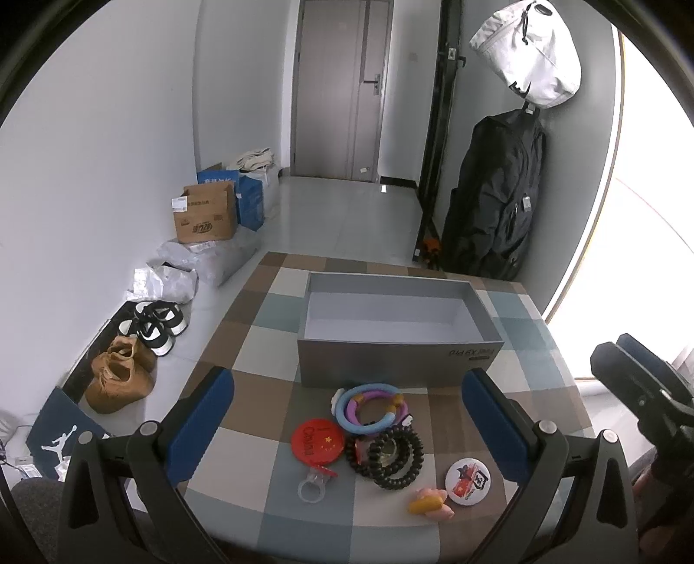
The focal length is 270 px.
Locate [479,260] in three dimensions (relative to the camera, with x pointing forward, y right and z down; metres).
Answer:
(0.563, 0.309, -0.082)

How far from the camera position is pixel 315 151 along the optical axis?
228.5cm

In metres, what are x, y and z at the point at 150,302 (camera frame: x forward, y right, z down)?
(0.812, -0.739, 0.025)

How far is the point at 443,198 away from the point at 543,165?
919 millimetres

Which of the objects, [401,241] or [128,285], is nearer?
[128,285]

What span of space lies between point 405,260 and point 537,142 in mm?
918

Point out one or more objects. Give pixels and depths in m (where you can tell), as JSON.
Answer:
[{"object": "black beaded bracelet", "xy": [393, 456]}, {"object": "round white badge", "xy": [467, 475], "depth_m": 0.162}, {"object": "checked tabletop", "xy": [278, 313], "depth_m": 0.312}, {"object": "cardboard carton", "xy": [204, 217], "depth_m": 0.979}, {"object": "clear plastic ring", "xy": [313, 489]}, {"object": "white bag", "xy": [529, 52]}]

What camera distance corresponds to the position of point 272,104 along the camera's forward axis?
1.76 m

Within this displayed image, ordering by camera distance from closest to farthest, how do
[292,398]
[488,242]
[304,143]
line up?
[292,398] < [488,242] < [304,143]

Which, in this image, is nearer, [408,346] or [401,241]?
[408,346]

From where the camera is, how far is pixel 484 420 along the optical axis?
81 mm

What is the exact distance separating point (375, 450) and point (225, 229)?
3.612 ft

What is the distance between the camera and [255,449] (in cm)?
18.0

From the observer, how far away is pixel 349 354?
0.21 metres

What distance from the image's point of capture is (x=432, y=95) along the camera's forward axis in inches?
63.99

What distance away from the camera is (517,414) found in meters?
0.07

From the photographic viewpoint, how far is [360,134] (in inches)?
84.09

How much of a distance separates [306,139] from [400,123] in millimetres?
889
